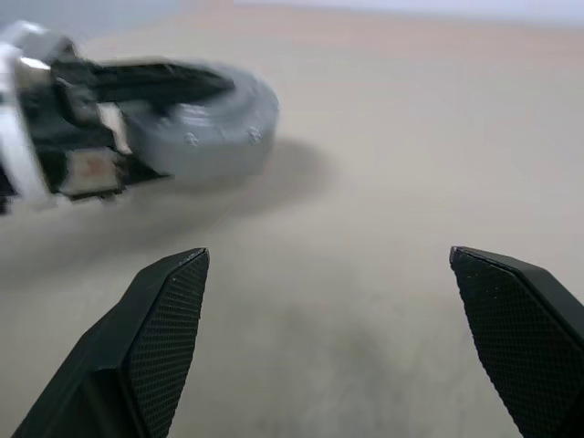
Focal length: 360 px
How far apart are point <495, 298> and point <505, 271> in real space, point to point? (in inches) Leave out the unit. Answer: 0.3
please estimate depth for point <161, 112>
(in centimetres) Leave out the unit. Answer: 16.6
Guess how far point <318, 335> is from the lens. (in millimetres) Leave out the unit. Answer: 150
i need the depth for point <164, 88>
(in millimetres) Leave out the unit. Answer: 163
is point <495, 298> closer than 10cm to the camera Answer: Yes.
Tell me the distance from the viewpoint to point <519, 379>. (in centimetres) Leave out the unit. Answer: 7.3
